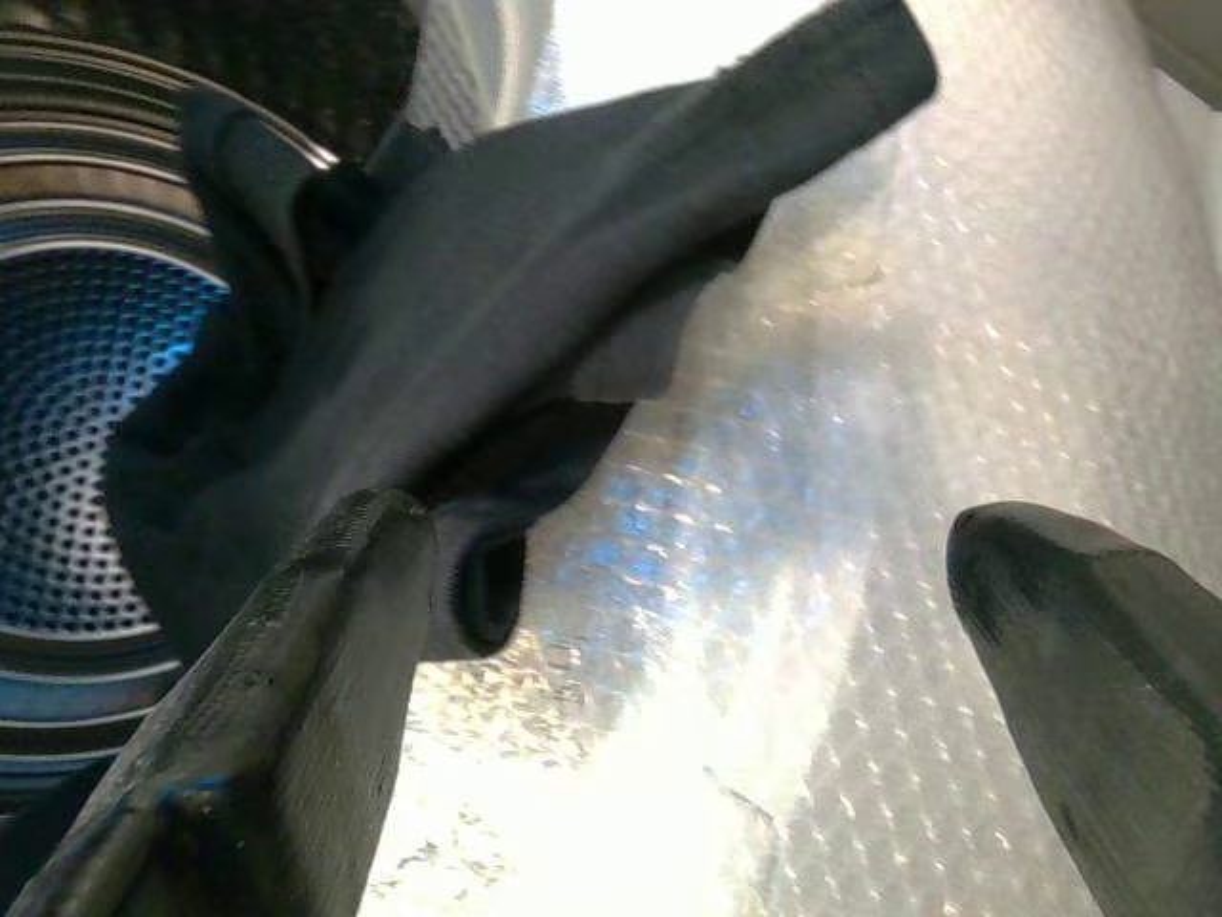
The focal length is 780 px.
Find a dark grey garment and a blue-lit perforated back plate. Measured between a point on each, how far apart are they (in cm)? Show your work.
Dark grey garment: pixel (1096, 639), depth ≈ 7.1 cm
Blue-lit perforated back plate: pixel (96, 319), depth ≈ 64.9 cm
Difference in the image plane ≈ 50.1 cm
Depth difference = 64.9 − 7.1 = 57.8 cm
Distance = √(difference in the image plane² + depth difference²) = √(50.1² + 57.8²) = 76.5 cm
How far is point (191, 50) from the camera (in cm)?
57.0
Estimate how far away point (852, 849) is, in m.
0.174
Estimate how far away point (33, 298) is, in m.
0.635
